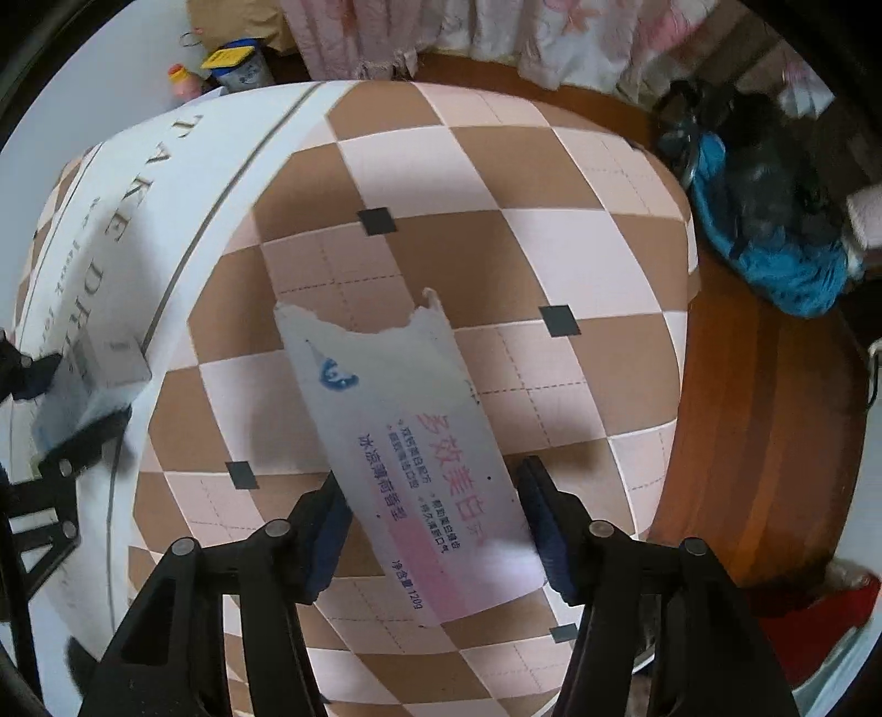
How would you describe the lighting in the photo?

Fairly dim indoor lighting with soft shadows

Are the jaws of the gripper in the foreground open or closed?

Open, with the jaws apart

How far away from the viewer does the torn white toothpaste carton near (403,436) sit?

95mm

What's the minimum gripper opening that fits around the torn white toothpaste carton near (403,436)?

47mm

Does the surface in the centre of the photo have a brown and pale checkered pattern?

Yes, the surface has a brown and pale checkered pattern.

